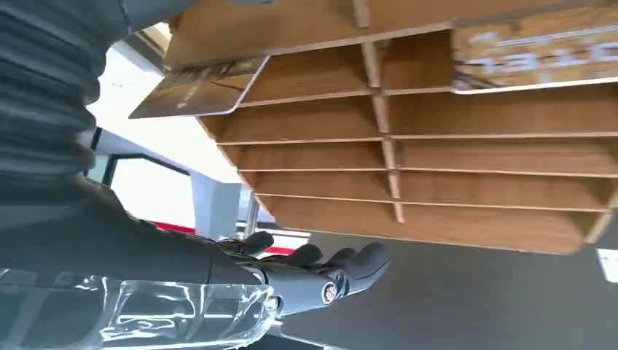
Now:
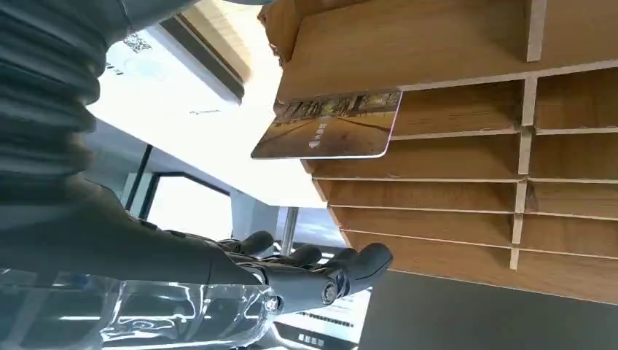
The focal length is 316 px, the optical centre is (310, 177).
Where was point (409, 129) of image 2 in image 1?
[287, 92]
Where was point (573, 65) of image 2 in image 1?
[391, 31]
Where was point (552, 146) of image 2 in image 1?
[408, 105]
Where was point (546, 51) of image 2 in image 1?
[374, 17]
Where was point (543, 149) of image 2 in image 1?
[400, 108]
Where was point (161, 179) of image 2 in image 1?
[119, 161]
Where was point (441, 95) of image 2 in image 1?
[313, 61]
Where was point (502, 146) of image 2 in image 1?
[367, 106]
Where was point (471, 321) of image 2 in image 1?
[386, 275]
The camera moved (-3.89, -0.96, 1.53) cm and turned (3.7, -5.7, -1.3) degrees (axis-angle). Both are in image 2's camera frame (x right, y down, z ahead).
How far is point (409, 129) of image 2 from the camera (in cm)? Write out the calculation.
In image 1: (287, 92)
Lens distortion: small
Without the rotation = (287, 92) rotated by (-3.7, 5.7, 1.3) degrees = (320, 114)
Disparity in x = 320 − 409 = -89 px
Pixels from centre = 320 − 310 = 10 px
Depth = (focal length × move right − pixels from centre × move ahead) / disparity = (316 × (-3.89) − 10 × 1.53) / (-89) = (-1229.24 − 15.3) / (-89) = -1244.54 / (-89) = 14.0 cm
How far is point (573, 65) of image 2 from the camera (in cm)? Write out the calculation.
In image 1: (391, 31)
Lens distortion: small
Without the rotation = (391, 31) rotated by (-3.7, 5.7, 1.3) degrees = (426, 53)
Disparity in x = 426 − 573 = -147 px
Pixels from centre = 426 − 310 = 116 px
Depth = (focal length × move right − pixels from centre × move ahead) / disparity = (316 × (-3.89) − 116 × 1.53) / (-147) = (-1229.24 − 177.48) / (-147) = -1406.72 / (-147) = 9.6 cm
